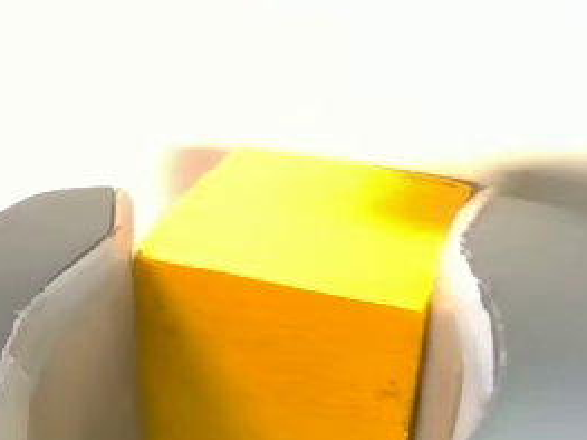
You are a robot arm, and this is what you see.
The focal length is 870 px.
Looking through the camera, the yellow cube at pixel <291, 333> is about 10.5 cm away.
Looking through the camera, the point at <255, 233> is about 11.4 cm away.
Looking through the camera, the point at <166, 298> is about 10.9 cm away.
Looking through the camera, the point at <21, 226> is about 10.1 cm away.
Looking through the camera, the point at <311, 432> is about 10.9 cm away.
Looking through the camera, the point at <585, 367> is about 7.9 cm away.
